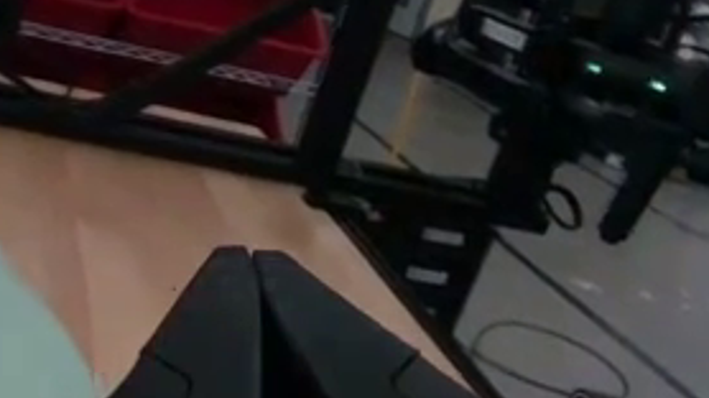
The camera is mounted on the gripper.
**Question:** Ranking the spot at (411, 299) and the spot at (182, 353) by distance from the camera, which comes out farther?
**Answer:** spot at (411, 299)

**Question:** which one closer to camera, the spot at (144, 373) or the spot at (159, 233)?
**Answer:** spot at (144, 373)

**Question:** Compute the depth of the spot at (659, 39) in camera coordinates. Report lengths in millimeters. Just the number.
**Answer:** 912

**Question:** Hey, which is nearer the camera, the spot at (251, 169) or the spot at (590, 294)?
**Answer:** spot at (251, 169)

